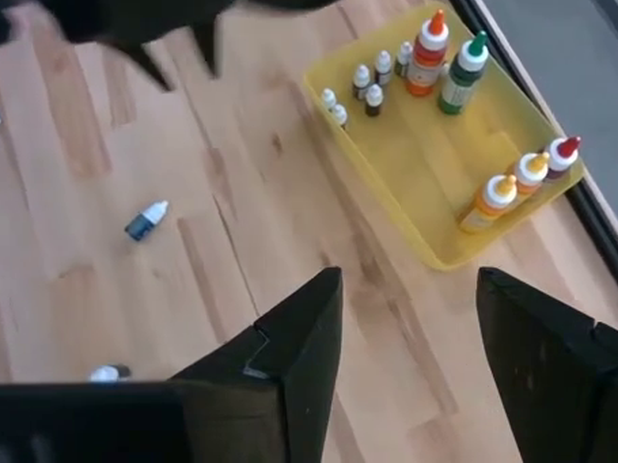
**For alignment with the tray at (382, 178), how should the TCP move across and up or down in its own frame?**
left by 0.4cm, down by 7.9cm

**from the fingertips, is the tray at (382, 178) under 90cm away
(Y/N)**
Y

